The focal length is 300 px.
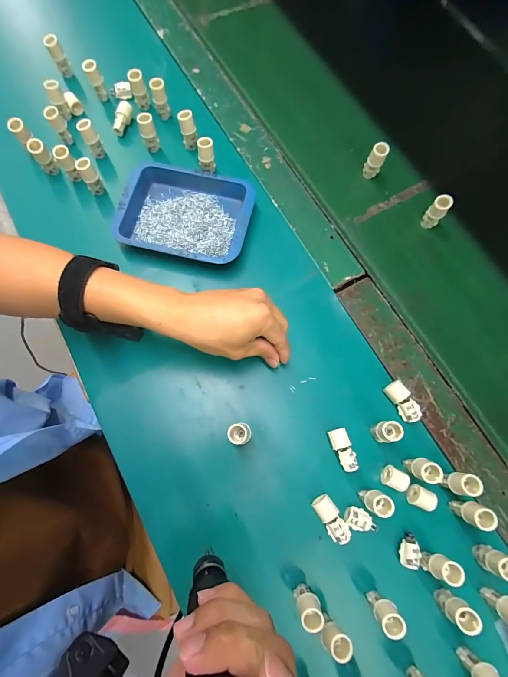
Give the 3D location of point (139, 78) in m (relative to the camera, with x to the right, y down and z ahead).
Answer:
(-0.153, -0.340, 0.413)

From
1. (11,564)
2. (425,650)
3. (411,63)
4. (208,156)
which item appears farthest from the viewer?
(411,63)

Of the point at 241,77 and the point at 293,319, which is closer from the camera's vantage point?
the point at 293,319

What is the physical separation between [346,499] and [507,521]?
0.529 feet

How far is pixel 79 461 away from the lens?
1.155 ft

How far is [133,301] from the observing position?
0.252m

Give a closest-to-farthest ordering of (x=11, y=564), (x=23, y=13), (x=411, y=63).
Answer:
(x=11, y=564) → (x=411, y=63) → (x=23, y=13)

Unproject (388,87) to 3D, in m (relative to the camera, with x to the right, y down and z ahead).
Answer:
(0.254, -0.473, 0.627)

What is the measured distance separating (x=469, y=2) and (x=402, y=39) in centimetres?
15.7

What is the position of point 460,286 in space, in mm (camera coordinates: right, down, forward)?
(263, -64, 408)

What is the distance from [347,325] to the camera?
14.07 inches

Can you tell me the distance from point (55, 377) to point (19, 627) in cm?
34.2

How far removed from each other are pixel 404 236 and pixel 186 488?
0.411 metres

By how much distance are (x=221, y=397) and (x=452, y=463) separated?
0.830 ft

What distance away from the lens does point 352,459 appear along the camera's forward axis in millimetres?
302

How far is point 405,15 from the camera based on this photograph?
1.784ft

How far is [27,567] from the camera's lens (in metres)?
0.226

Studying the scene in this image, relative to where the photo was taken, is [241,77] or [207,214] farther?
[241,77]

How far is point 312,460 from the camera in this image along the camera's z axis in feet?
1.025

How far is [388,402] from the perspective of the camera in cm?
33.3

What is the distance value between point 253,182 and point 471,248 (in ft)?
0.973

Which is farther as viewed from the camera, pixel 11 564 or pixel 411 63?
pixel 411 63

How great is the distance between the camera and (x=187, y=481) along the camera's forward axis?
11.74 inches
